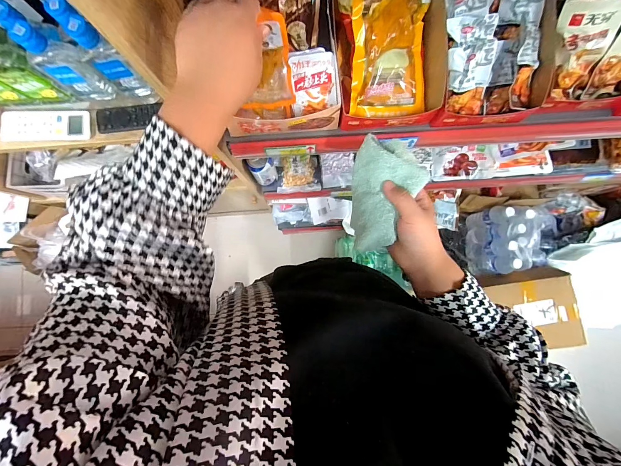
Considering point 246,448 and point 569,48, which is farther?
point 569,48

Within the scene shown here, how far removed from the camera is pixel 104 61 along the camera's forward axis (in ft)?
1.304

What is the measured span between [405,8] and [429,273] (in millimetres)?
380

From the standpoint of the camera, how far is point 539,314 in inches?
37.43

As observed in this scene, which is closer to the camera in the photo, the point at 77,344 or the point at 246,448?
the point at 246,448

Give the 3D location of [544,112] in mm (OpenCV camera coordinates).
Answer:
(384, -198, 477)

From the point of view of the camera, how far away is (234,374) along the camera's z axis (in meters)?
0.194

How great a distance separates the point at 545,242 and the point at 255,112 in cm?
122.1

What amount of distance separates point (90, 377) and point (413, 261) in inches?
12.86

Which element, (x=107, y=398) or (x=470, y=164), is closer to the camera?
(x=107, y=398)

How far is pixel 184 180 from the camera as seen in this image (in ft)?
0.905

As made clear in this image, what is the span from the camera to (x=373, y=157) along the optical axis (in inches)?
14.40

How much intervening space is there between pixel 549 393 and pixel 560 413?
0.043 metres

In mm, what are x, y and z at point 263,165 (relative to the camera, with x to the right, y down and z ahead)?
(-116, -167, 719)

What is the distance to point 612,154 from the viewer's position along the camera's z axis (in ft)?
2.755

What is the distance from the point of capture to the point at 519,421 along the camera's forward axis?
196 mm

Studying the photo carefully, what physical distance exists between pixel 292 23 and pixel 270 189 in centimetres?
48.5

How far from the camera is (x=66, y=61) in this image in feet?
1.303

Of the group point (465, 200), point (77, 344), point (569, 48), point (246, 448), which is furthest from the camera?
point (465, 200)

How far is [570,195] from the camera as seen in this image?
40.96 inches

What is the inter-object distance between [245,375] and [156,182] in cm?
18.5

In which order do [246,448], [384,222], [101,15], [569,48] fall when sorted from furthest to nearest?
[569,48]
[384,222]
[101,15]
[246,448]

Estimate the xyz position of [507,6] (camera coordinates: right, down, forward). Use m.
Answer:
(0.290, -0.332, 0.427)
